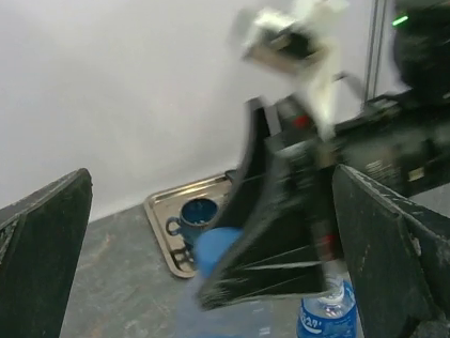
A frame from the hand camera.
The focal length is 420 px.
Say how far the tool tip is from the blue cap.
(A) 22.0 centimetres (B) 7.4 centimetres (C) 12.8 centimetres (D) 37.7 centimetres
(C) 12.8 centimetres
